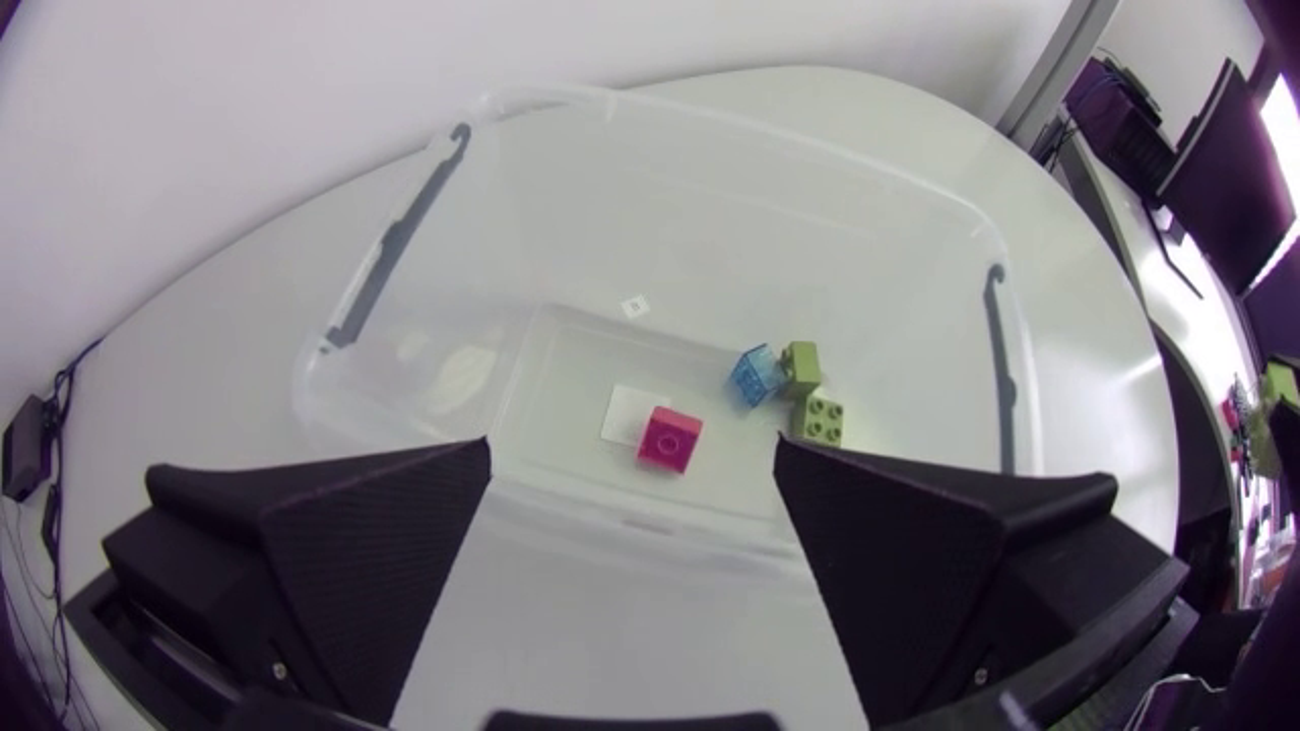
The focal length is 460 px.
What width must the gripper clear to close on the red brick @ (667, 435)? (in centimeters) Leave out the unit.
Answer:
3.2
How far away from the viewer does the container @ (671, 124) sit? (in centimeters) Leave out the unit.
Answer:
20.0
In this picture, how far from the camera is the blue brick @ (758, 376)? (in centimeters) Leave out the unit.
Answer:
29.4
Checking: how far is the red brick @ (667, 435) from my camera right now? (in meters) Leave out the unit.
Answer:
0.278
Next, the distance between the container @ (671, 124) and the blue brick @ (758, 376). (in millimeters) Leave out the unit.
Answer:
170
